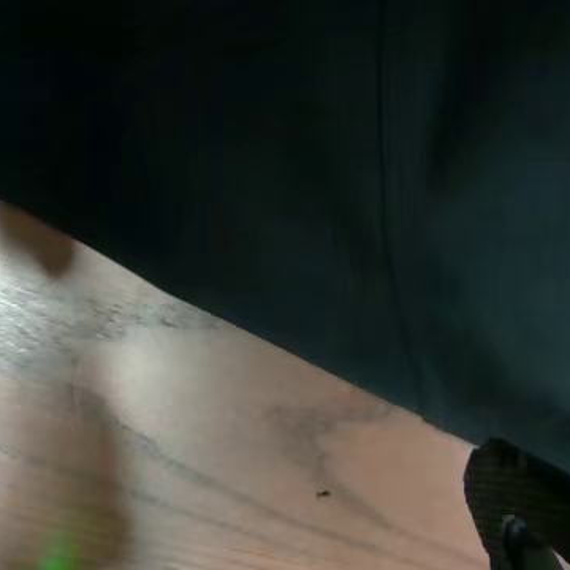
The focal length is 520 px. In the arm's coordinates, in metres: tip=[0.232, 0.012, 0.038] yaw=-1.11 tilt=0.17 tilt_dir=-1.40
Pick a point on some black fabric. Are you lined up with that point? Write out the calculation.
Black fabric: at (410, 179)
Where the gripper would land: (193, 318)
Offset right in the image ≈ 0.055 m
Offset up in the image ≈ 0.037 m
Image right, in the arm's axes = (cos(yaw), sin(yaw)) = (cos(-1.11), sin(-1.11)) = (0.445, -0.896)
Image up, in the arm's axes = (-sin(yaw), cos(yaw)) = (0.896, 0.445)
Move = offset right · image right + offset up · image up = 0.055 · (0.445, -0.896) + 0.037 · (0.896, 0.445) = (0.058, -0.033) m
Goal = tip + move = (0.232, 0.012) + (0.058, -0.033) = (0.290, -0.021) m
Distance to move = √(0.058² + (-0.033)²) = 0.067 m
Lined up (within 0.02 m)? 0.067 ≥ 0.02, so no
